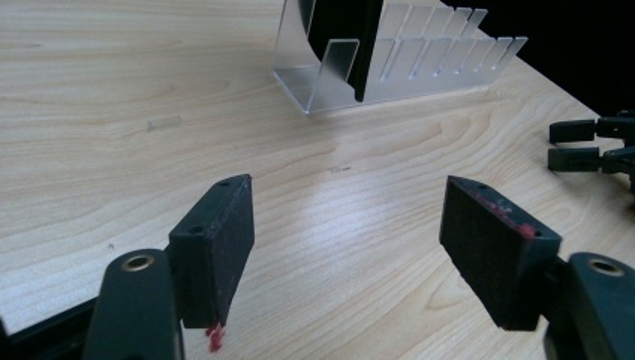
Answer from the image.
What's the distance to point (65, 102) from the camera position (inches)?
8.2 inches.

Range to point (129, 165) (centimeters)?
19.2 centimeters.

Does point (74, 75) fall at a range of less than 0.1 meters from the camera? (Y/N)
N.

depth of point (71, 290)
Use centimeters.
14.4 centimeters.

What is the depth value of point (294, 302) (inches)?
6.7 inches.

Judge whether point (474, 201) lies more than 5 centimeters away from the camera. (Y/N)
Y.

